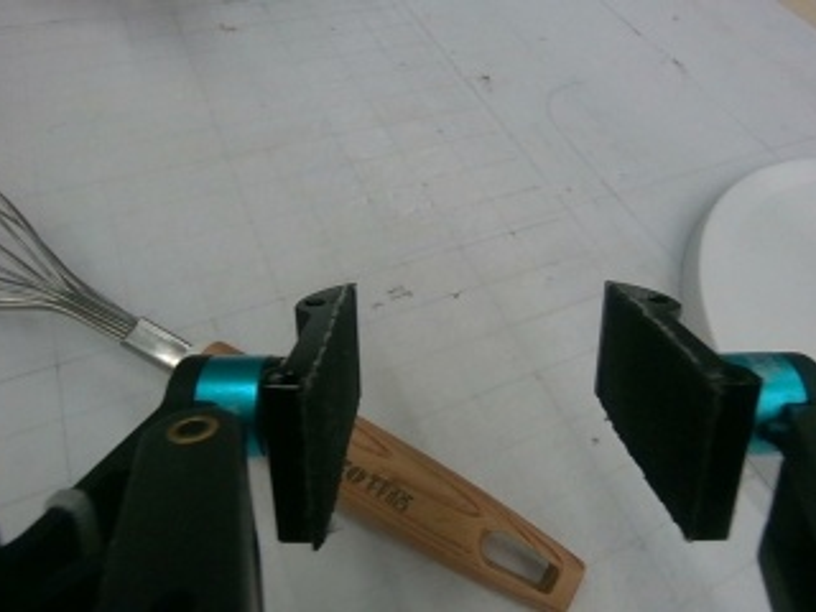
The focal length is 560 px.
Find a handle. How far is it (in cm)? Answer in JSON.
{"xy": [406, 493], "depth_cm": 14.5}
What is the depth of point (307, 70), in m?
0.276
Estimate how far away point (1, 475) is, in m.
0.152
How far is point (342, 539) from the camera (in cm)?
15.1
